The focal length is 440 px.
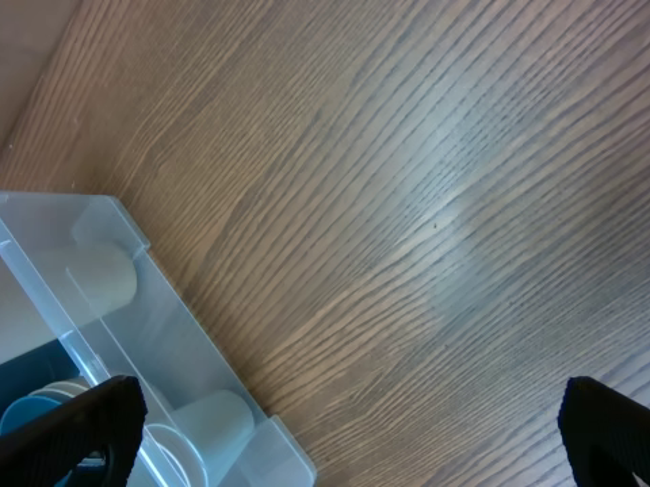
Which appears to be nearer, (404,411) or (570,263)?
(570,263)

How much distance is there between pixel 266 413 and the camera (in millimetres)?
419

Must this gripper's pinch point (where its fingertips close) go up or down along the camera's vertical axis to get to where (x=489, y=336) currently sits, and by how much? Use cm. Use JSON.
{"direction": "down", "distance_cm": 3.5}

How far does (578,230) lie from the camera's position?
0.941 feet

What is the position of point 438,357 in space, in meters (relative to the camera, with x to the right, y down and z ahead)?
(0.089, 0.090, 0.342)

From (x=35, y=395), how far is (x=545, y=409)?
0.416 meters

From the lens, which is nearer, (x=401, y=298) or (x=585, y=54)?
(x=585, y=54)

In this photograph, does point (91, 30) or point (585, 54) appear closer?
point (585, 54)

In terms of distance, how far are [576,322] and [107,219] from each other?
40.9 cm

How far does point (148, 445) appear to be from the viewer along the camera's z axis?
294mm

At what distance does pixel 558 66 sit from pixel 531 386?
0.224 metres

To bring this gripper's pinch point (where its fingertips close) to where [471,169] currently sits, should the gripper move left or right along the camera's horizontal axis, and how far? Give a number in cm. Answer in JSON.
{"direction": "right", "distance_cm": 10.1}

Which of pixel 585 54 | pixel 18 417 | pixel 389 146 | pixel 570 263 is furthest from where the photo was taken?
pixel 18 417

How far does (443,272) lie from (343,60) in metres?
0.178

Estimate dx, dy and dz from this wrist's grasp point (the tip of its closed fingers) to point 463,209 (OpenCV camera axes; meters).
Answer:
(0.097, -0.060, 0.220)

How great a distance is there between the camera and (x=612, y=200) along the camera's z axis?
276mm

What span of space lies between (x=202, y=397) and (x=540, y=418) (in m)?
0.273

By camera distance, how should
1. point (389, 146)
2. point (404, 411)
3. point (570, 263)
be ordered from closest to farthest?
point (570, 263), point (389, 146), point (404, 411)

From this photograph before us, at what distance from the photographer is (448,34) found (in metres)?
0.299

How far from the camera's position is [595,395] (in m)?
0.080

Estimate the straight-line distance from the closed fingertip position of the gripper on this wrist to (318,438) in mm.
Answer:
337

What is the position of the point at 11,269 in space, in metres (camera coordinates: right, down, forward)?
(-0.216, 0.018, 0.312)

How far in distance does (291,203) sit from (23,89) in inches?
12.71

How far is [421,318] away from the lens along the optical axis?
1.121 ft

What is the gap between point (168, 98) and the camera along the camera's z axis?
15.86 inches

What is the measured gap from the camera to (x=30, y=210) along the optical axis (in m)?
0.354

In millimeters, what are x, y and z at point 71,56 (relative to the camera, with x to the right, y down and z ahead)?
(-250, -185, 441)
